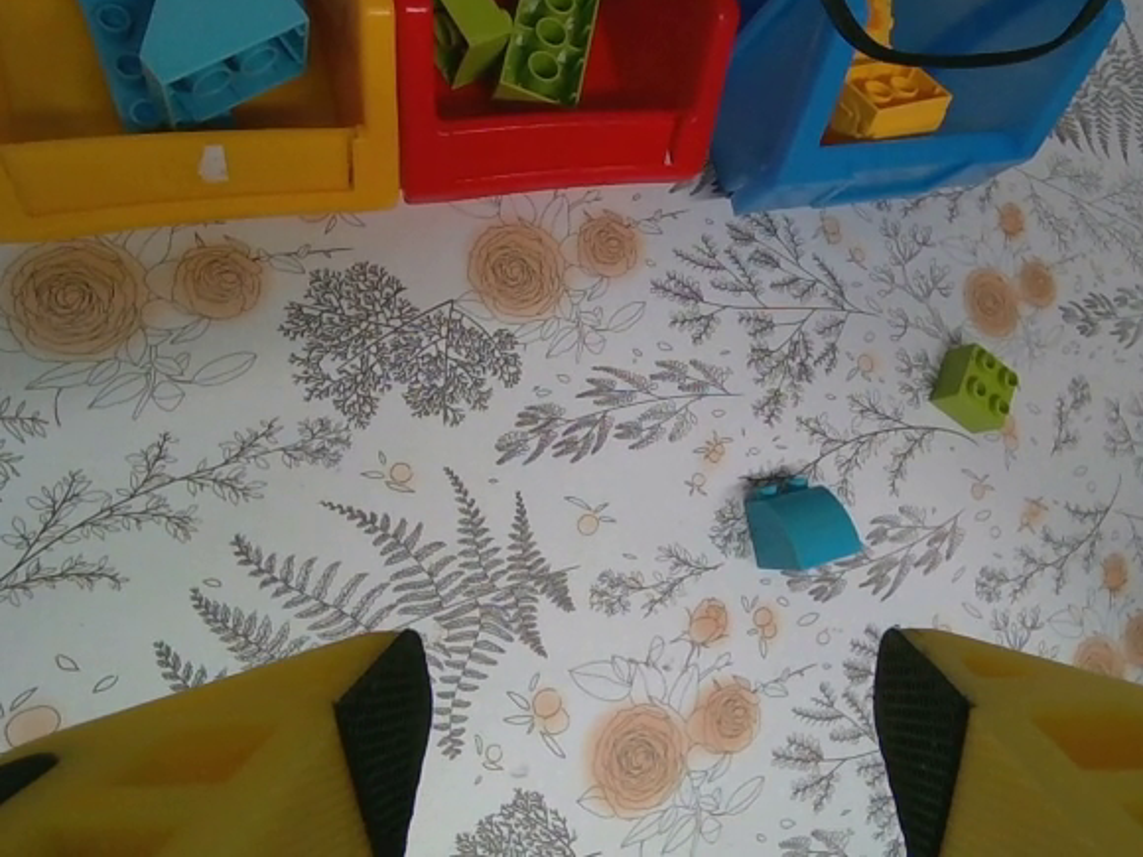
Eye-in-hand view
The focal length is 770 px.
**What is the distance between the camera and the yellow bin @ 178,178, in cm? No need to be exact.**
About 23 cm.

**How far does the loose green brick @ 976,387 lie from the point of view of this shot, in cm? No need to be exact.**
About 37 cm.

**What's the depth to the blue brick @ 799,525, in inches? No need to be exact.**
About 12 in.

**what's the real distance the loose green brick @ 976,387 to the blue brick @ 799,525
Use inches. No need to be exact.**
About 5 in.

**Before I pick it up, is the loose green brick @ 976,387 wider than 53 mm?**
No.

